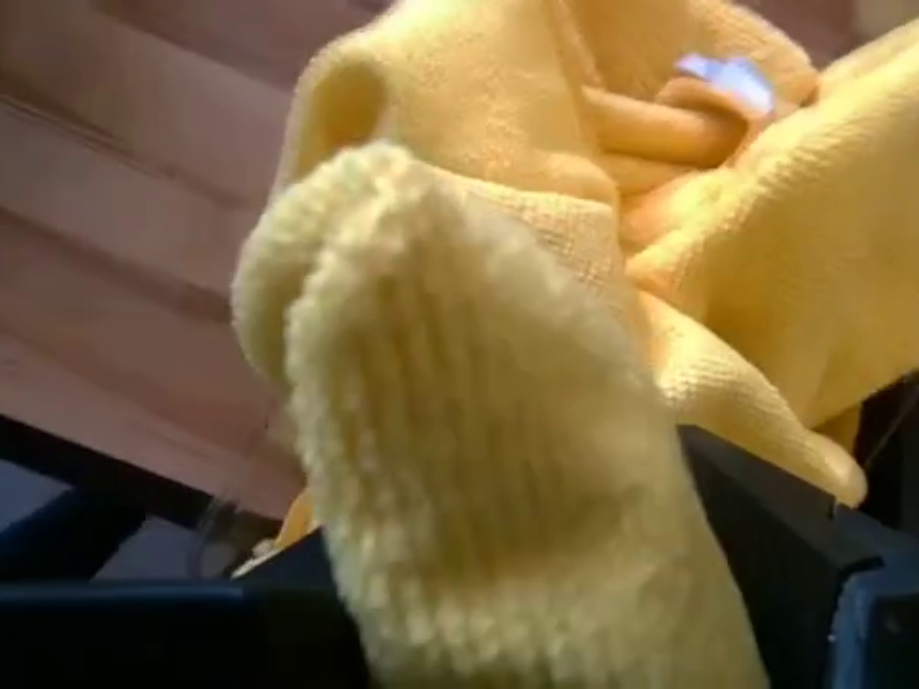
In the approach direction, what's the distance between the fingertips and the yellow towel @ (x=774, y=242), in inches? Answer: 2.0 inches
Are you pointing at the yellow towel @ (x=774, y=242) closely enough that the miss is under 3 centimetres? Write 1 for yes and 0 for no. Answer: 0
